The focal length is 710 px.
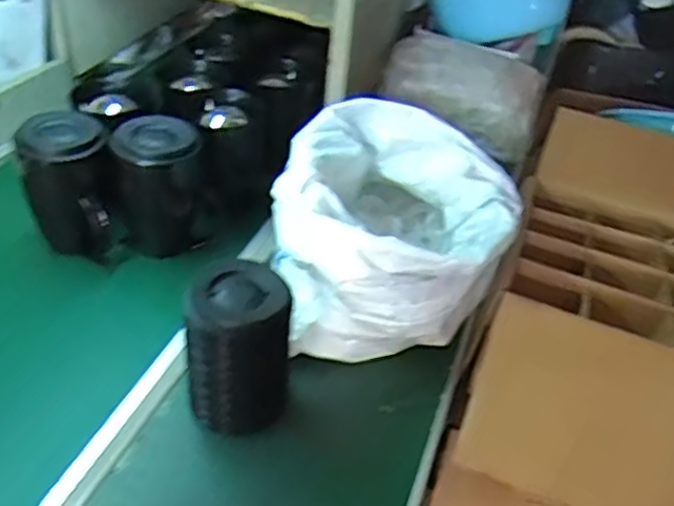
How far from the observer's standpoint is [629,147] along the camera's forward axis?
4.729 ft

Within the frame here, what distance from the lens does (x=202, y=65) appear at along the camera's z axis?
4.133 feet

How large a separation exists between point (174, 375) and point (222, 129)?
16.45 inches

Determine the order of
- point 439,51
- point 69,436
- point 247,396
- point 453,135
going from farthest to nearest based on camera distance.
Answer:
point 439,51 → point 69,436 → point 453,135 → point 247,396

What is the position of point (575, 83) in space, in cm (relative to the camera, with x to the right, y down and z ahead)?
(82.9, -58.8, 247.6)

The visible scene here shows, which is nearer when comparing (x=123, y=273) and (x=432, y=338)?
(x=432, y=338)

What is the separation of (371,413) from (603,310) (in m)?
0.355

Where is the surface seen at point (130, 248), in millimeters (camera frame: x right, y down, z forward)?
(-328, -8, 1136)

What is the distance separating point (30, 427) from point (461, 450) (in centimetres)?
68.2

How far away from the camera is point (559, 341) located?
2.887 ft

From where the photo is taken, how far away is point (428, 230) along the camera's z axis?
118.9cm

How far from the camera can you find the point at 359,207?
1.115m

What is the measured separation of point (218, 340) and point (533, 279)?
0.469m

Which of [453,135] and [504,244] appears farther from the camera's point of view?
[453,135]

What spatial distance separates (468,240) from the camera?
3.285 feet

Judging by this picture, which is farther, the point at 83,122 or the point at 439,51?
the point at 439,51

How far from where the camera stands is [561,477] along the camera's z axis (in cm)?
92.7

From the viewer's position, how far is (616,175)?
1479 mm

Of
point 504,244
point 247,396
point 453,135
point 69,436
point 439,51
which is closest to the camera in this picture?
point 247,396

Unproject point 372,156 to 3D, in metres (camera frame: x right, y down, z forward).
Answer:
(0.057, -0.155, 1.151)

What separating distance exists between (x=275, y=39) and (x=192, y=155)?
403mm

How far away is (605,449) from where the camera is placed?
2.937ft

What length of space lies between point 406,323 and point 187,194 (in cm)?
41.1
